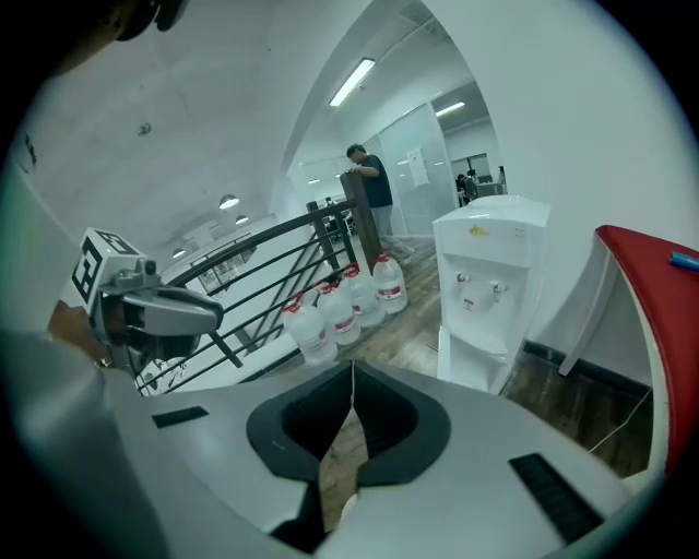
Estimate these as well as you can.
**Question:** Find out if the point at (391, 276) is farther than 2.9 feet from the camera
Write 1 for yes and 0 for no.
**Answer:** 1

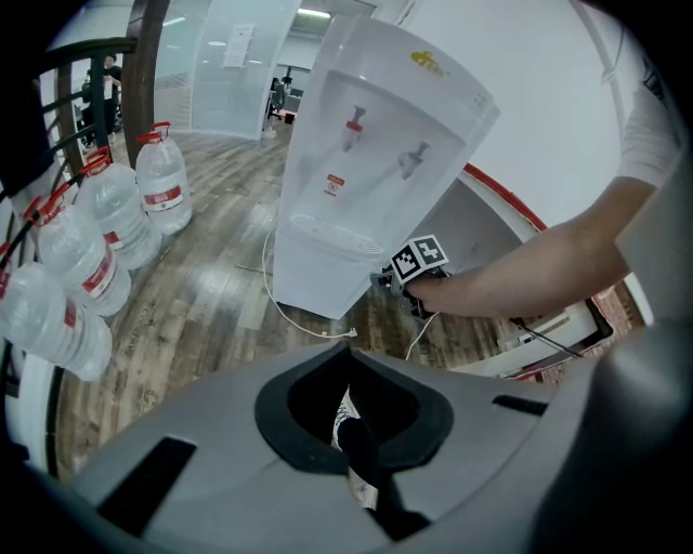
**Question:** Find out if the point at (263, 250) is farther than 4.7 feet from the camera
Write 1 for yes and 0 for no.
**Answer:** 0

